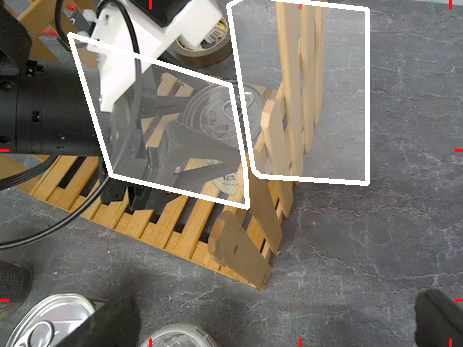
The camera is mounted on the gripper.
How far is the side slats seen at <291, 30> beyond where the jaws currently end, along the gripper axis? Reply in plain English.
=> Estimated 12.2 centimeters.
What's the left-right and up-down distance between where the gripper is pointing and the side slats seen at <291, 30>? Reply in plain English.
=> Correction is 0.8 centimeters right and 6.9 centimeters up.
